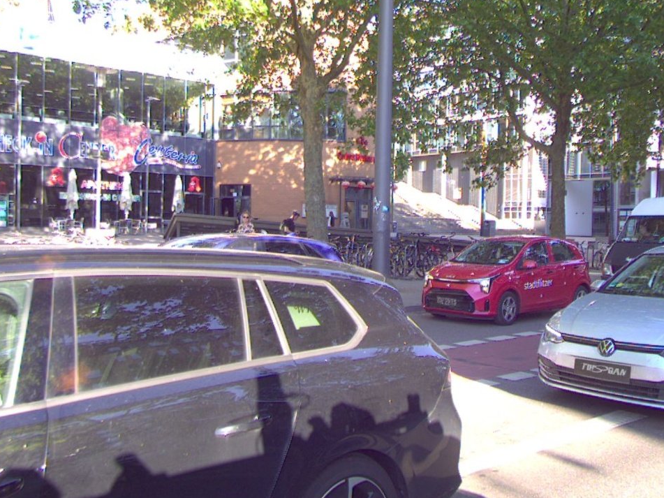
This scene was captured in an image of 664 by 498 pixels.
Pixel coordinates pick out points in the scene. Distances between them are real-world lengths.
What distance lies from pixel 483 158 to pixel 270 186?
1648 cm

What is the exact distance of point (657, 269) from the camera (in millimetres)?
7804

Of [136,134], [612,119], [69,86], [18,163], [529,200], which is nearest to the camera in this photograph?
[612,119]

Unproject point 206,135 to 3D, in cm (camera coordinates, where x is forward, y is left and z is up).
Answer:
(4665, 854, 745)

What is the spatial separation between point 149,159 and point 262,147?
724 cm

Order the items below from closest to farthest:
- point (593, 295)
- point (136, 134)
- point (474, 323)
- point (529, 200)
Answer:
point (593, 295), point (474, 323), point (136, 134), point (529, 200)

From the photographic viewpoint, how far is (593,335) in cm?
595

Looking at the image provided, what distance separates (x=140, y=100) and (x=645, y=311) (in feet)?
134

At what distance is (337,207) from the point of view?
4521cm

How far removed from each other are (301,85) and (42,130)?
26.1 m

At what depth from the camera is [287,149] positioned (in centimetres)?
4485

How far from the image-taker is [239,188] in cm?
4894

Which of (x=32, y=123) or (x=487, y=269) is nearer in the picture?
(x=487, y=269)

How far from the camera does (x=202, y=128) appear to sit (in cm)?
4700

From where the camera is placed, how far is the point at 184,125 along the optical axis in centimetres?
4487

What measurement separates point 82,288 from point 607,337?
4.73 meters

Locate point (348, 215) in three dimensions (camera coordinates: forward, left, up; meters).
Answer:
(50.67, -1.23, 2.40)

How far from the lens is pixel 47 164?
39444 mm

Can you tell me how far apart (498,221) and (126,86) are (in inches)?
1507

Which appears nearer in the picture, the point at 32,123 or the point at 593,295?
the point at 593,295

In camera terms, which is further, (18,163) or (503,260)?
(18,163)

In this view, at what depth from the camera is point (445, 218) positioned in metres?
64.9

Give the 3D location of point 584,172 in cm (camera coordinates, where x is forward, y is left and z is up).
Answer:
(7163, -2586, 760)
